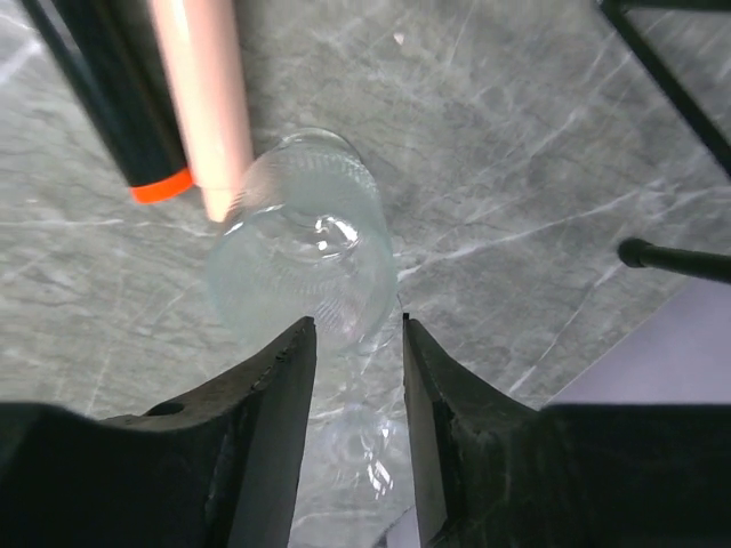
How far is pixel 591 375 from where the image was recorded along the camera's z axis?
36.2 cm

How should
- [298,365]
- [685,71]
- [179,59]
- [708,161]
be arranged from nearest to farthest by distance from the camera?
[298,365], [179,59], [685,71], [708,161]

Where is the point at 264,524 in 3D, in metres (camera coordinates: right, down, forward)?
(-0.021, 0.049, 0.086)

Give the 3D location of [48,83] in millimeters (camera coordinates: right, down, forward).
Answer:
(-160, -92, 218)

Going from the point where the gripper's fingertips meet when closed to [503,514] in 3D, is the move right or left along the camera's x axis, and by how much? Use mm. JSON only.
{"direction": "right", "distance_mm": 18}

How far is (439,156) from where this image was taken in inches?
10.03

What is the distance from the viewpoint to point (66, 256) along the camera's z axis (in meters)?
0.268

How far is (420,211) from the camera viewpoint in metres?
0.272

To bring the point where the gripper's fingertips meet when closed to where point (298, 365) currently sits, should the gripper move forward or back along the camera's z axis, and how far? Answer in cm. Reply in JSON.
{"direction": "back", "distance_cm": 3.0}

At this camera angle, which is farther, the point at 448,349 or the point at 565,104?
the point at 448,349

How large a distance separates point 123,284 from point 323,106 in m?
0.168

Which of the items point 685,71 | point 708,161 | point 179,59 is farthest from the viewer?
point 708,161

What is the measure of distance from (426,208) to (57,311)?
245mm

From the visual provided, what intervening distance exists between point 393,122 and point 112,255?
185mm

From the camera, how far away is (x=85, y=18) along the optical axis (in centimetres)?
18.0

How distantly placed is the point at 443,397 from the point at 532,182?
218 mm

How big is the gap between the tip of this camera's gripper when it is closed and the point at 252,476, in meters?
0.075

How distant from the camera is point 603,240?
0.294 m

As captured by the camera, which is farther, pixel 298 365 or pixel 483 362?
pixel 483 362

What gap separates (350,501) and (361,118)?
35.7cm

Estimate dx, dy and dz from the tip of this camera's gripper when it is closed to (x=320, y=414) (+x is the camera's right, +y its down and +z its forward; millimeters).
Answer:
(-38, 97, 211)

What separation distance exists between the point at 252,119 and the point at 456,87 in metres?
0.108

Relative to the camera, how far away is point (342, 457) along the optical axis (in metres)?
0.390

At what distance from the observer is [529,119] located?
0.247 meters

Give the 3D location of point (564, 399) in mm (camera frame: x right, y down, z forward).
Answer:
(160, 107, 375)

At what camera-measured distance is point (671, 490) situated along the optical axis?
30mm

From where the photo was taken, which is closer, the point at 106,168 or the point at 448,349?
the point at 106,168
